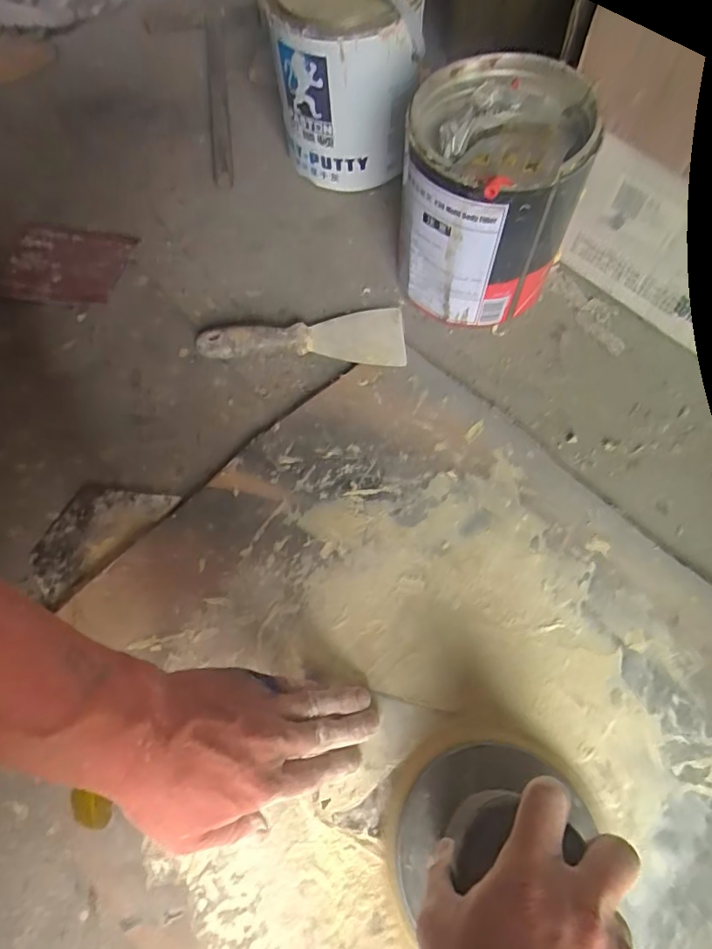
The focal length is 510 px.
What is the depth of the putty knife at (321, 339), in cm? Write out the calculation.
Edge pixels: (197, 336), (404, 336)
Real size across the view: about 20.3 cm
Size in the image = 404 - 197 = 207 px
Depth = focal length * real size / size in the image = 510 * 20.3 / 207 = 50.0 cm
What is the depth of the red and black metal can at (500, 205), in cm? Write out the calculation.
Edge pixels: (495, 53), (495, 327)
Real size across the view: about 25.2 cm
Size in the image = 327 - 53 = 274 px
Depth = focal length * real size / size in the image = 510 * 25.2 / 274 = 46.9 cm
